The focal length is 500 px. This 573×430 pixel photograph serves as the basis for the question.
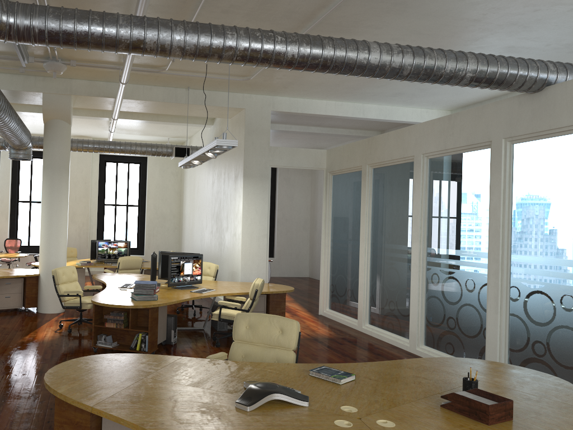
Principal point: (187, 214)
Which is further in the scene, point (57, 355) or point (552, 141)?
point (57, 355)

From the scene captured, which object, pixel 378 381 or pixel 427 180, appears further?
pixel 427 180

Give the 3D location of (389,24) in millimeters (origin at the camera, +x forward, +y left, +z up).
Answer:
(6329, -2581, 2430)

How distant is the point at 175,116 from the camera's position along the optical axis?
1237cm

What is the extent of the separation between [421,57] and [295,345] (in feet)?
10.2

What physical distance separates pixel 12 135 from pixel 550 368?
8.80 metres

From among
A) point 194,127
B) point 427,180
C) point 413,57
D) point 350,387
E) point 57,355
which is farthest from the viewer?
point 194,127

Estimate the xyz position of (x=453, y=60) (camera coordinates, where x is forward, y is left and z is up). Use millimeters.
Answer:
(5039, -2703, 1571)

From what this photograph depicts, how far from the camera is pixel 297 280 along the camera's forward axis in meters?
16.5

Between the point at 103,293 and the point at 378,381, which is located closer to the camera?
the point at 378,381

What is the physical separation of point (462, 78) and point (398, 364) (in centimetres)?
306

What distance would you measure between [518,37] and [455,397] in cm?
573

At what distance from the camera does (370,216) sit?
8.68m

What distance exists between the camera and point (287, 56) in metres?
4.73

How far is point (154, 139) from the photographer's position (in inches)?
631

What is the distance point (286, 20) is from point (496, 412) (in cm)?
502

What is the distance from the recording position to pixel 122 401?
3016mm

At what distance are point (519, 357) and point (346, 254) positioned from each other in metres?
4.04

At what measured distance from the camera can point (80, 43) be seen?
4.42 meters

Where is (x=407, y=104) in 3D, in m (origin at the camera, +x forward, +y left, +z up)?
(10.40, -4.62, 2.32)

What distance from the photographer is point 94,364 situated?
148 inches

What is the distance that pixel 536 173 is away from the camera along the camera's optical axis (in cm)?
550

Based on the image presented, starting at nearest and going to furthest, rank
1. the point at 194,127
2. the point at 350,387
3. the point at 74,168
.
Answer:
1. the point at 350,387
2. the point at 194,127
3. the point at 74,168
